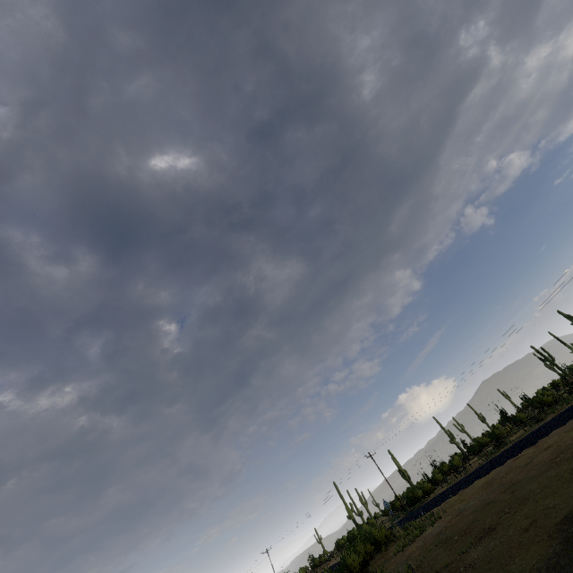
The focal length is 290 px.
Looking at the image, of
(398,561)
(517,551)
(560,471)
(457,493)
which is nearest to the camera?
(517,551)

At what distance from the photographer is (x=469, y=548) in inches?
464

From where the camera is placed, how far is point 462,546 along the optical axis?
12.8m

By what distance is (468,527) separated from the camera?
1427 centimetres

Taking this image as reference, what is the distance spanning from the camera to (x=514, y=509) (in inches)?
485

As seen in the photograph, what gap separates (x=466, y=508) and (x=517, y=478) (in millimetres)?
3980

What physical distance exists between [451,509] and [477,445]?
105 ft

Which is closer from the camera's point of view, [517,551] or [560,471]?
[517,551]

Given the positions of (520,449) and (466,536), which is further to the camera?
(520,449)

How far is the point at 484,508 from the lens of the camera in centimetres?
1534

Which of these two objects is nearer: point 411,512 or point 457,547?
point 457,547

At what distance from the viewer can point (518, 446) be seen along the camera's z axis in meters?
24.0

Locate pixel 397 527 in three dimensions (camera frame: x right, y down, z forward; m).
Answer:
(9.23, 19.98, 23.72)

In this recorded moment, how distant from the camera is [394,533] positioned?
76.4 ft

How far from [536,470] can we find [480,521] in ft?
13.6

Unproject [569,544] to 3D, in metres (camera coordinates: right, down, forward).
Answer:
(7.22, 6.58, 7.30)

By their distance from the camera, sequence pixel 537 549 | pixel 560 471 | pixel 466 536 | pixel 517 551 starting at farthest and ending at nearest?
pixel 466 536 > pixel 560 471 > pixel 517 551 > pixel 537 549

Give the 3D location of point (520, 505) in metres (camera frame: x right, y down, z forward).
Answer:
(10.01, 9.36, 12.25)

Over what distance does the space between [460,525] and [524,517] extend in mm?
6493

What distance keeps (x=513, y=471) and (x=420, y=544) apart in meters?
7.42

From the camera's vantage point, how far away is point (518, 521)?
35.7 ft

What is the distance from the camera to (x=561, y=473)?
1217cm

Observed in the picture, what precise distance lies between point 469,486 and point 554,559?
20.4m
